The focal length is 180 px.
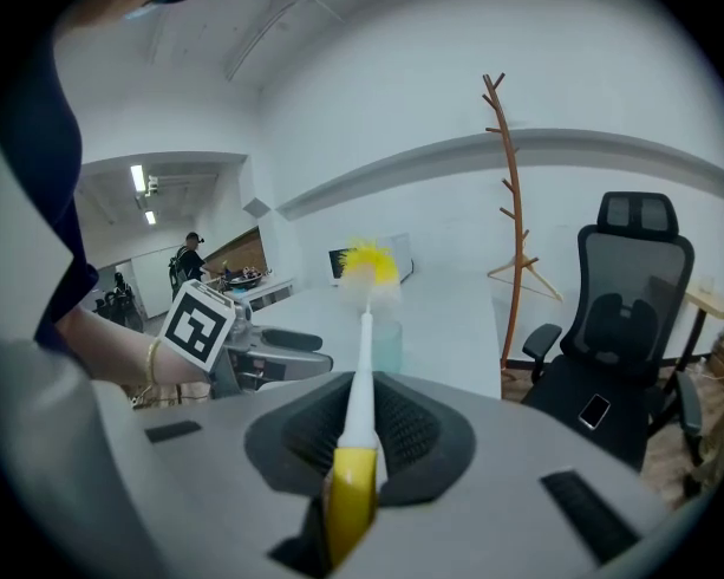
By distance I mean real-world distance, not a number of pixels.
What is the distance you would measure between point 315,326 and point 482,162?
1189 millimetres

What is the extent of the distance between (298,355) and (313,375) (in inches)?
1.09

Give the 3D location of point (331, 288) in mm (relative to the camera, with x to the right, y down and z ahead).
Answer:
(-182, -3, 1048)

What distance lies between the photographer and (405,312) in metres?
0.59

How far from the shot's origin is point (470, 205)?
0.88 meters

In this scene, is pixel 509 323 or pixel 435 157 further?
pixel 435 157

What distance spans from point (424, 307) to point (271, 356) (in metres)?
0.54

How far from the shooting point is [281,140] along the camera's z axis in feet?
4.39

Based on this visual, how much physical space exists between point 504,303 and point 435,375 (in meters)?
0.95

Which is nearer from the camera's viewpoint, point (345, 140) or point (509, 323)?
point (509, 323)

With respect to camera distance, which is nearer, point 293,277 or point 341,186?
point 341,186

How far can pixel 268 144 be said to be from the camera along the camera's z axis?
146.1 centimetres

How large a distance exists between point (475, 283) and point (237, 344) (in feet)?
2.86

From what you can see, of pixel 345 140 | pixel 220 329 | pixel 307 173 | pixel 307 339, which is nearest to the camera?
pixel 220 329

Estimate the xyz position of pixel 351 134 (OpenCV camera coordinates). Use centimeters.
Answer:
(-7.3, -106.1, 98.2)

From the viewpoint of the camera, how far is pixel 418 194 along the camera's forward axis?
1.02m

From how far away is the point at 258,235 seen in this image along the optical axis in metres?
2.28

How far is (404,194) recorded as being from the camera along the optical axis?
3.515 ft

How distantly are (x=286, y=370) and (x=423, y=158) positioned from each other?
125.5 cm

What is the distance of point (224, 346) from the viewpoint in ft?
0.46

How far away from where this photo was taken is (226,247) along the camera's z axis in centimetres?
311.2

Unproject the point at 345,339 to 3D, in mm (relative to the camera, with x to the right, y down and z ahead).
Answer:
(-47, 142, 494)

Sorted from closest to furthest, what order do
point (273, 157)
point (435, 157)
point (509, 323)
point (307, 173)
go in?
point (509, 323), point (435, 157), point (307, 173), point (273, 157)
